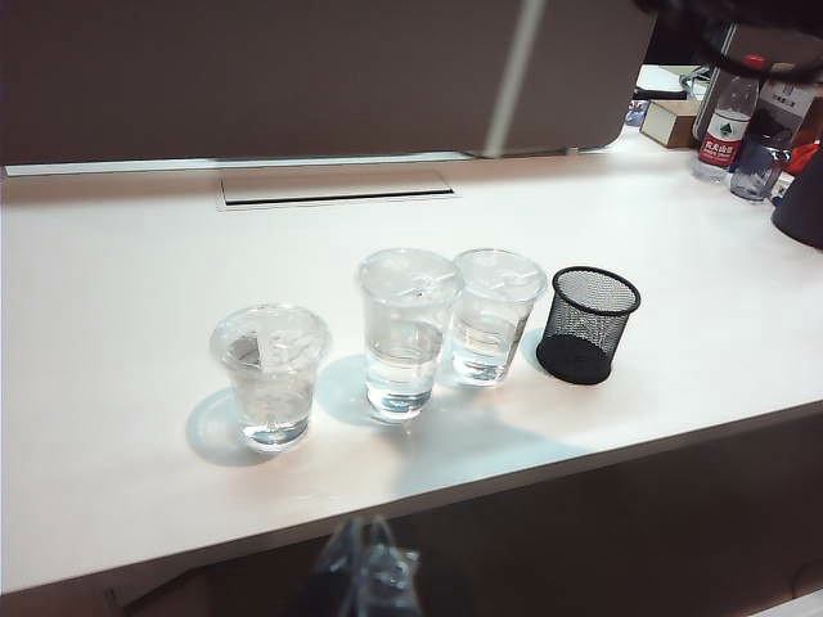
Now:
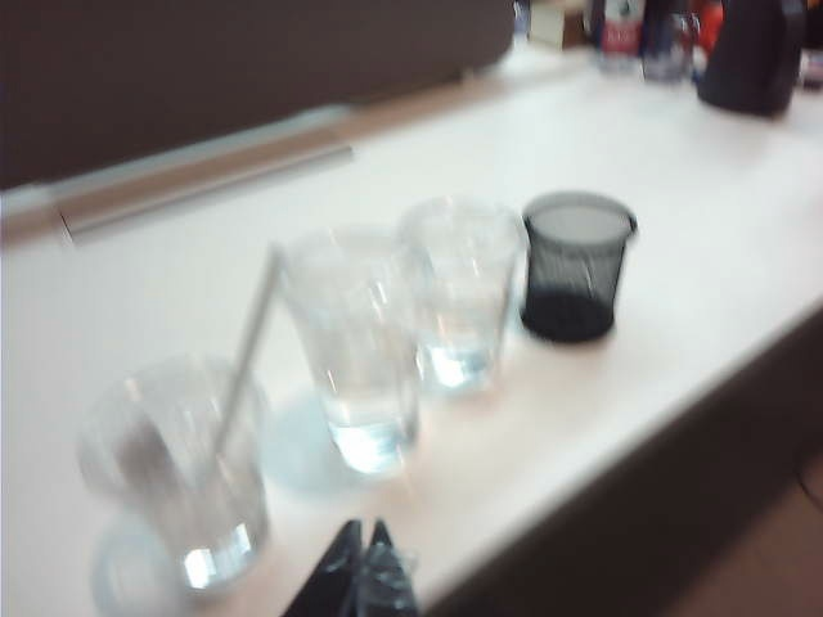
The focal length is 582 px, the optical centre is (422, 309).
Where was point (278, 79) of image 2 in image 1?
[411, 121]
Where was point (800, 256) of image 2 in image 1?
[791, 372]
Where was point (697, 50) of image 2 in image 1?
[784, 179]
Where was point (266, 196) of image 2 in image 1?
[375, 210]
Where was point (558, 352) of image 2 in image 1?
[554, 386]
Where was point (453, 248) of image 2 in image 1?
[487, 282]
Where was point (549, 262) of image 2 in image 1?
[565, 312]
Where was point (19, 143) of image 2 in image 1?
[209, 126]
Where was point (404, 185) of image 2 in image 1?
[484, 229]
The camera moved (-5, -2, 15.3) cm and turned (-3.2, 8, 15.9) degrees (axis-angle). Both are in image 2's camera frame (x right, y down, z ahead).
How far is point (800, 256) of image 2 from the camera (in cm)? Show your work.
Match in image 1: (791, 372)
Lens distortion: small
With the camera's turn undone = (791, 372) rotated by (3.2, -8, -15.9) degrees = (685, 251)
Shift in x = 685 - 800 = -115 px
Pixels from centre = 685 - 422 = 263 px
Depth = (focal length * move right - pixels from centre * move ahead) / shift = (582 * (-5) - 263 * 15.3) / (-115) = (-2910 - 4023.9) / (-115) = -6933.9 / (-115) = 60.3 cm
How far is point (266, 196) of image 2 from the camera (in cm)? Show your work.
Match in image 1: (375, 210)
Lens distortion: small
With the camera's turn undone = (375, 210) rotated by (3.2, -8, -15.9) degrees = (261, 203)
Shift in y = 203 - 196 = 7 px, too small to triangulate
Depth ~ 74.8 cm
